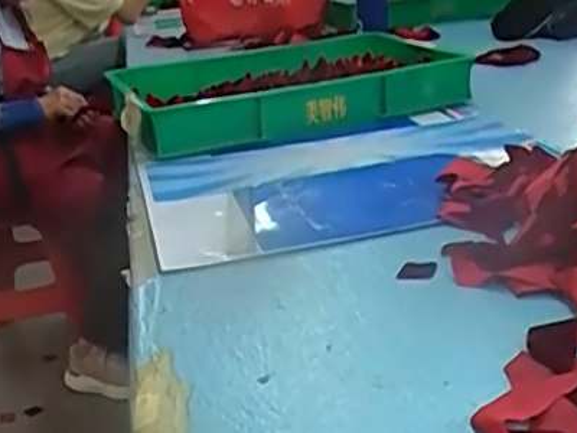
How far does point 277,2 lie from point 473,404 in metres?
1.65

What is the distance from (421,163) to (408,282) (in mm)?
335

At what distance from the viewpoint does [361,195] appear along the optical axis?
0.97 meters

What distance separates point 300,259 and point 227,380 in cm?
22.4

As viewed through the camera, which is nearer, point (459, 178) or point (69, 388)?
point (459, 178)

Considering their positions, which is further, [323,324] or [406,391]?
[323,324]

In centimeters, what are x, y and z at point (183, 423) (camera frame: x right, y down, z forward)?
(-7.5, 14.8, 58.7)

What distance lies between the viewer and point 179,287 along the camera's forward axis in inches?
31.39

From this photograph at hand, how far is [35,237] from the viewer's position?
2043 millimetres

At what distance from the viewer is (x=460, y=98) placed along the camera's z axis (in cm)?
129.3

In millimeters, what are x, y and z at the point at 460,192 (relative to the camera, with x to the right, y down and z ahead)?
(197, -27, 929)

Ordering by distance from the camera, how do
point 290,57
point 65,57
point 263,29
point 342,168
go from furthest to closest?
1. point 65,57
2. point 263,29
3. point 290,57
4. point 342,168

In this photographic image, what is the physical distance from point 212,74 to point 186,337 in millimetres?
765

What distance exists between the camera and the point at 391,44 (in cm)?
150.4

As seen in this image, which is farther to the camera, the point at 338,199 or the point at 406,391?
the point at 338,199

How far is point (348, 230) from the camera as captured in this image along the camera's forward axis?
0.88 m

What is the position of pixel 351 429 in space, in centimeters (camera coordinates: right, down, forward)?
(4.3, 14.7, 56.3)

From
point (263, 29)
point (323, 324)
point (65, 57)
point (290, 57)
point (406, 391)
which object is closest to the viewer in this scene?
point (406, 391)

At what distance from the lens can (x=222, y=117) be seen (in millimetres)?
1177

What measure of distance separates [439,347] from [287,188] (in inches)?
15.68

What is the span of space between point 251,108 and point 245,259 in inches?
15.54

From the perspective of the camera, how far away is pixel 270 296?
752mm

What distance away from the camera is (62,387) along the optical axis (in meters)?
1.97
